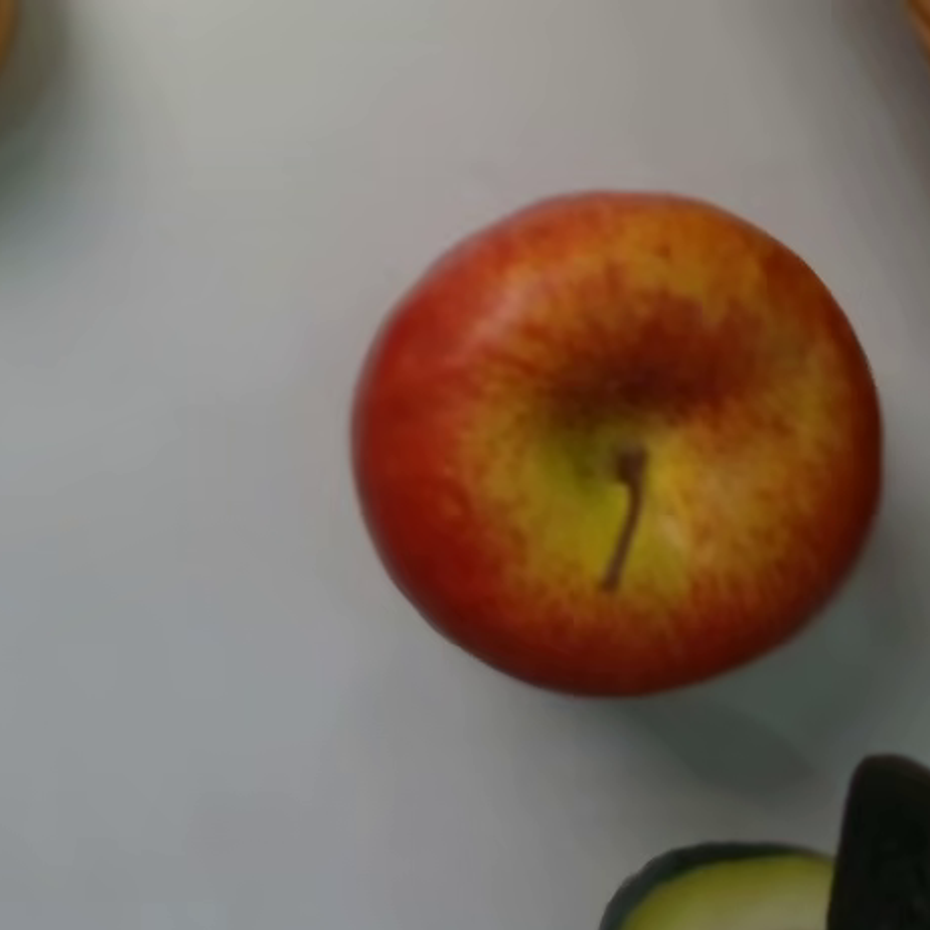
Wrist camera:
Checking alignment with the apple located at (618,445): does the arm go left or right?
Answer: Right
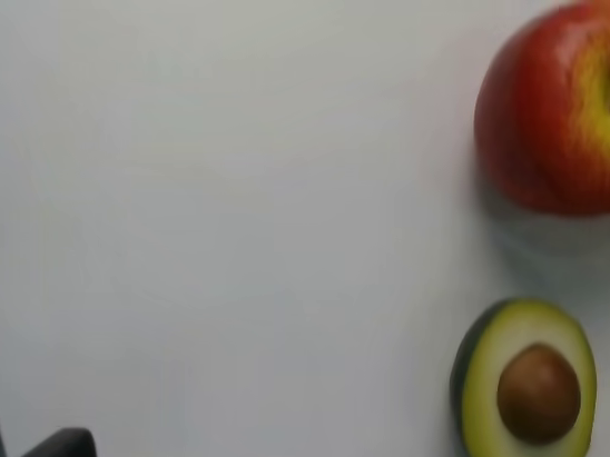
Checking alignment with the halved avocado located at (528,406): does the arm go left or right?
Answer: Right
